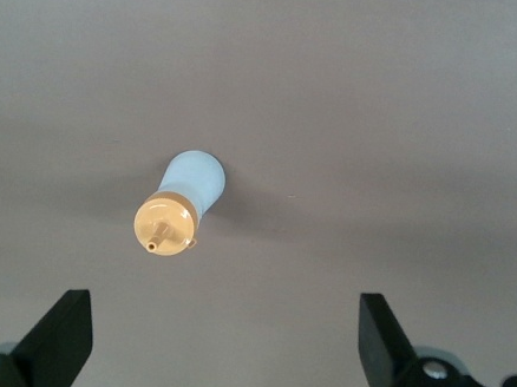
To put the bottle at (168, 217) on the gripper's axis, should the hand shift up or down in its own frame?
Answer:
down
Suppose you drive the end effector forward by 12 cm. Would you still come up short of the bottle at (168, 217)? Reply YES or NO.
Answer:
YES
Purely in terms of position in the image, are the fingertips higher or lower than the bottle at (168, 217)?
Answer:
lower
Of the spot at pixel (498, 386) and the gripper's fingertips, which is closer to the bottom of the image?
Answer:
the spot at pixel (498, 386)
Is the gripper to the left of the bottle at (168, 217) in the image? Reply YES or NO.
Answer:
NO
